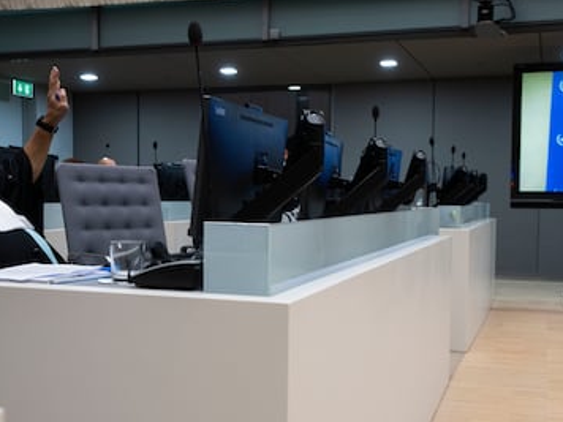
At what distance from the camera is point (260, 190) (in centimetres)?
172

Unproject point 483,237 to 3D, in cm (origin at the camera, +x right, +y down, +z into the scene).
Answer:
(142, 19, 501)

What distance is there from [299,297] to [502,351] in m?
3.17

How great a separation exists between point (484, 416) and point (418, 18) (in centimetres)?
381

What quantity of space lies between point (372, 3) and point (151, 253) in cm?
461

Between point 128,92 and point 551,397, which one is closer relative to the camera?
point 551,397

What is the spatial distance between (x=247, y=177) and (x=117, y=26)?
18.1 ft

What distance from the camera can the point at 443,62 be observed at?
712 cm

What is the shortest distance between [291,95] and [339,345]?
0.76m

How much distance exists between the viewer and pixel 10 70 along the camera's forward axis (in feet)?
25.9

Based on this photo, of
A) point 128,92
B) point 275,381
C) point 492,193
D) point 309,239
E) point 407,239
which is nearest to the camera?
point 275,381

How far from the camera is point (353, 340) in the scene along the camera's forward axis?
1611mm

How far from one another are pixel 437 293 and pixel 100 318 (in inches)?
71.2

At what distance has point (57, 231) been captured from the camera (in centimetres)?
394

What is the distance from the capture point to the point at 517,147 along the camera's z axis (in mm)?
5684

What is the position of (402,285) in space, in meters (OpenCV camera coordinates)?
(0.37, 0.22, 2.15)

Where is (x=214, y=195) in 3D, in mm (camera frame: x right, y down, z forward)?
(-145, -34, 1567)

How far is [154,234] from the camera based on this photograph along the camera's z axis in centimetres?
332

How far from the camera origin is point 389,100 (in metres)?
8.38

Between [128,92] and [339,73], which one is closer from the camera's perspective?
[339,73]

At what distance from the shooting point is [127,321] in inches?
53.4

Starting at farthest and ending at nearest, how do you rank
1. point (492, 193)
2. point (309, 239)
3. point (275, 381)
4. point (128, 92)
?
1. point (128, 92)
2. point (492, 193)
3. point (309, 239)
4. point (275, 381)

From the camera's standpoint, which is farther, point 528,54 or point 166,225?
point 528,54
